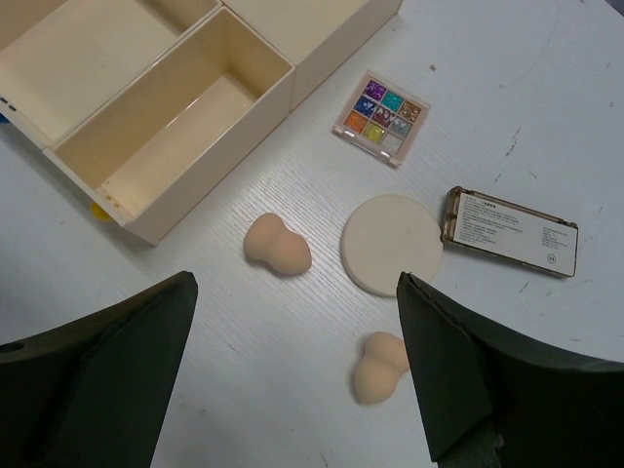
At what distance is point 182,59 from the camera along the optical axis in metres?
0.29

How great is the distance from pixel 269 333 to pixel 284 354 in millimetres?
20

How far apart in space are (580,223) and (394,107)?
8.31 inches

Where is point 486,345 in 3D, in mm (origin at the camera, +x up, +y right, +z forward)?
(-22, 37, 80)

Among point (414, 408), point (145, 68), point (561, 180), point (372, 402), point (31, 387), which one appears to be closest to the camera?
point (31, 387)

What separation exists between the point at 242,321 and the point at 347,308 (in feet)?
0.29

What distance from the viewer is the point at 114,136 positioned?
28.8 centimetres

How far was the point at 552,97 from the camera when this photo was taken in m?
0.39

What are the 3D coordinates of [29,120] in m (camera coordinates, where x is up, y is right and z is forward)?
(0.100, -0.238, 0.318)

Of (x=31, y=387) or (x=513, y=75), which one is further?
(x=513, y=75)

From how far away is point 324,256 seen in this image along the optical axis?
12.92 inches

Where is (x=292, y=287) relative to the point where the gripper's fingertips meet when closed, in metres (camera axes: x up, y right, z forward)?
(-0.023, -0.011, 0.170)

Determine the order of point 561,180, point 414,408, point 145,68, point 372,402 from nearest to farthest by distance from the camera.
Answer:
point 145,68, point 372,402, point 414,408, point 561,180

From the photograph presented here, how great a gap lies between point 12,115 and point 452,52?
38.2 cm

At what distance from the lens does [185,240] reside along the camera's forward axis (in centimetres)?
31.8

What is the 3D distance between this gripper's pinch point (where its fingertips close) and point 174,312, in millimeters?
46

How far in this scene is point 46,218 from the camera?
308mm

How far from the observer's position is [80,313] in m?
0.30

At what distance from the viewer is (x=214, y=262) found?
0.32m

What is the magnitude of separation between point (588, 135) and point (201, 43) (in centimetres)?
38.0

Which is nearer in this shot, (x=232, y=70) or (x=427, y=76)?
(x=232, y=70)

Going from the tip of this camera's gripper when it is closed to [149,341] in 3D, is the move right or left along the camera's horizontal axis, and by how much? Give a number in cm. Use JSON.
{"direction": "left", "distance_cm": 4.0}

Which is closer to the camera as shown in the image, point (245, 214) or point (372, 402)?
point (372, 402)

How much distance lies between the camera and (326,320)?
31.8 cm

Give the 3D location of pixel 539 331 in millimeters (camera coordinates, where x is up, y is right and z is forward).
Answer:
(-82, 203, 337)

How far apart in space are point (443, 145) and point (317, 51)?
0.15 meters

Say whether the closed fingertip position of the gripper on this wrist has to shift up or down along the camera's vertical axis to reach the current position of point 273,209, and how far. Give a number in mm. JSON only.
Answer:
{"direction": "up", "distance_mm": 43}
